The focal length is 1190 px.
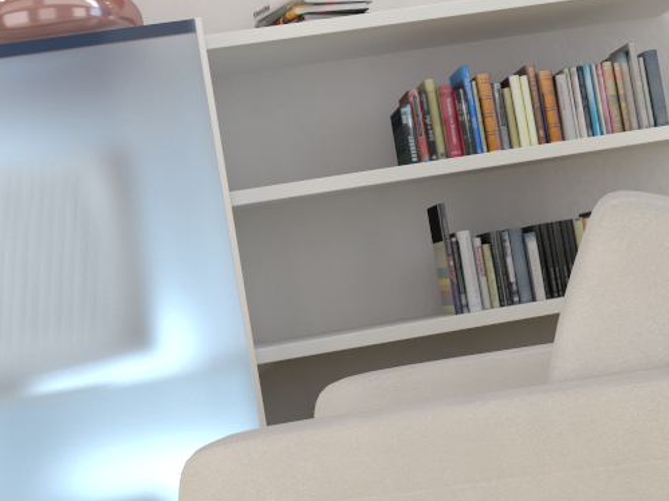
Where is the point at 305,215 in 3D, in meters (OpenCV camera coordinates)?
(-0.10, -0.12, 3.94)

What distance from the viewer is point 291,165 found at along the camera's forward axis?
3.94m

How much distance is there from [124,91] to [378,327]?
1.02 metres

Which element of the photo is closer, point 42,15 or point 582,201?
point 42,15

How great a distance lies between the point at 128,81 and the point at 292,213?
888mm

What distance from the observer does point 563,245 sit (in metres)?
3.61

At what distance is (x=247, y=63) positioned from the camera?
378 centimetres

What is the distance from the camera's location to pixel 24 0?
3.29 m

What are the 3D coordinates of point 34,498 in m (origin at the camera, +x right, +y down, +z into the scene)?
(-0.79, 0.65, 3.16)

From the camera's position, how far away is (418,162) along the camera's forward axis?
356cm

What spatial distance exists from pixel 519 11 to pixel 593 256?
1976 millimetres

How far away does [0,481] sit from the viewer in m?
3.15

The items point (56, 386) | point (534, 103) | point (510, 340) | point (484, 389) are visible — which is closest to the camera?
point (484, 389)

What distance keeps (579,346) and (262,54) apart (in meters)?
2.09

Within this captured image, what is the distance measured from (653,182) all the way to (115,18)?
6.19 feet

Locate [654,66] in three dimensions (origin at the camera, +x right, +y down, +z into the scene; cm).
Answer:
(99, -57, 365)

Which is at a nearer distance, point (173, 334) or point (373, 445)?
point (373, 445)

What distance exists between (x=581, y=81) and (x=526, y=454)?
217cm

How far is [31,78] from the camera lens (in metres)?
3.20

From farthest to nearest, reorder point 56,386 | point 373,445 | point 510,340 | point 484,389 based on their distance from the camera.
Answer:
1. point 510,340
2. point 56,386
3. point 484,389
4. point 373,445

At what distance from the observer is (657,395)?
5.41ft

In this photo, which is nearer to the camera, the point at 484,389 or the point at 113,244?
the point at 484,389

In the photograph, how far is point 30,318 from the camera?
318 cm
